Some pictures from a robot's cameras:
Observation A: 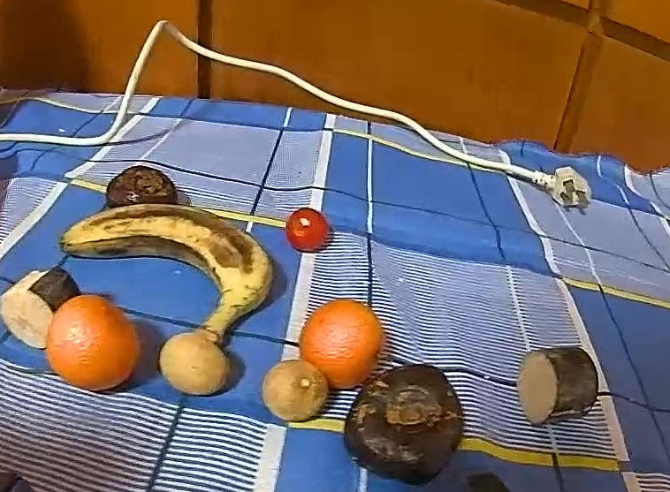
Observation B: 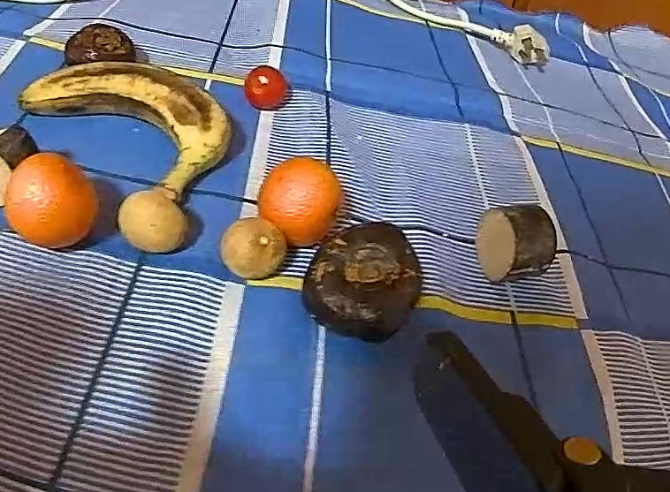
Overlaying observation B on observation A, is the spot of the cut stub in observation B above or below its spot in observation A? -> above
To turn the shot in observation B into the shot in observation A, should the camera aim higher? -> yes
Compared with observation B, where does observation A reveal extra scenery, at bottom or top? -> top
